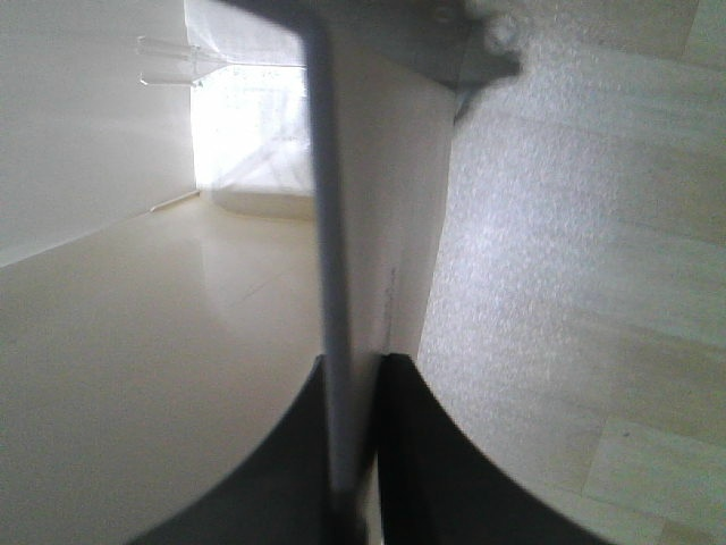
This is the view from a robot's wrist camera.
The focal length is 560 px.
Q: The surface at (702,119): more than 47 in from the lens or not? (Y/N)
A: N
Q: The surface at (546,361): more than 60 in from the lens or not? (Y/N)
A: N
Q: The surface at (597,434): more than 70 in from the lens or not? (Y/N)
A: N
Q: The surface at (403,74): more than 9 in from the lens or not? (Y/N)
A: N
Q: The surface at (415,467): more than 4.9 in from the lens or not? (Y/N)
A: N
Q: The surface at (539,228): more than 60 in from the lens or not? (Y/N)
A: N
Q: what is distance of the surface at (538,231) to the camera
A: I'd say 27.3 in.
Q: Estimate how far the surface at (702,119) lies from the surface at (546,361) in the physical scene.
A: The distance is about 13.1 in.
